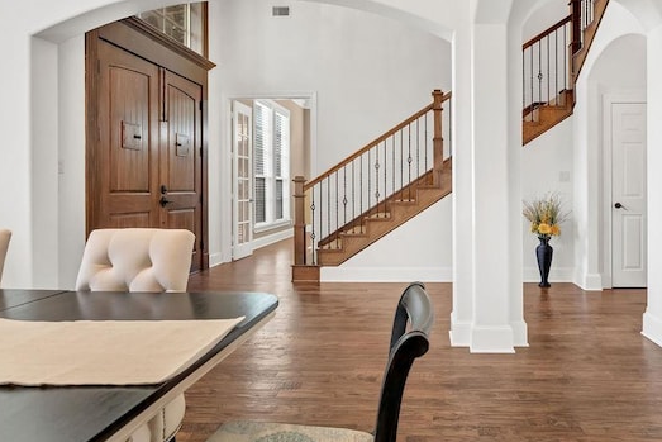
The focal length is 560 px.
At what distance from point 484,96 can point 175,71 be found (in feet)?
13.0

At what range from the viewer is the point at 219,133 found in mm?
7994

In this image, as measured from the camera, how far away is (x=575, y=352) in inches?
138

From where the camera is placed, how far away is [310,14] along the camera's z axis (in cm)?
806

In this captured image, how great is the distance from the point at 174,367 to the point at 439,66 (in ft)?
24.5

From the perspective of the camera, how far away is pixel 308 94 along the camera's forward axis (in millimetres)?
8047

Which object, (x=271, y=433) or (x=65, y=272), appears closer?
(x=271, y=433)

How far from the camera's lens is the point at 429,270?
21.5ft

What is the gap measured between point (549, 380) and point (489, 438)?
35.2 inches

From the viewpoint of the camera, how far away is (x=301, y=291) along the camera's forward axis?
596cm

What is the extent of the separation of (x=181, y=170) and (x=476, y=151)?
4.01 m

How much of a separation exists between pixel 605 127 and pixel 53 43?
202 inches

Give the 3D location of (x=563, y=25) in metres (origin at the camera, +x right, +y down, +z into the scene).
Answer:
(2.98, -2.49, 7.07)

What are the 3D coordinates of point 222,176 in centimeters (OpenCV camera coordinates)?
(-153, -62, 799)

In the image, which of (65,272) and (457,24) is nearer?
(457,24)

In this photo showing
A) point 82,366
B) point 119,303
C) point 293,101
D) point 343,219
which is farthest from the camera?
point 293,101

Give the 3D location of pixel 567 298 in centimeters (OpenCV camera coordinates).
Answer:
(228, 74, 530)

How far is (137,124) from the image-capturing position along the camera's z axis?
5.55 m

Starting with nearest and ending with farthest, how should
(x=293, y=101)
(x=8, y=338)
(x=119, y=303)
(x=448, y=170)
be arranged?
(x=8, y=338), (x=119, y=303), (x=448, y=170), (x=293, y=101)

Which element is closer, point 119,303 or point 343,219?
point 119,303

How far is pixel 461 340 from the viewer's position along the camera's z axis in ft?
12.4

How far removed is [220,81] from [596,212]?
522 cm

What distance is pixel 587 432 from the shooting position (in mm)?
2309
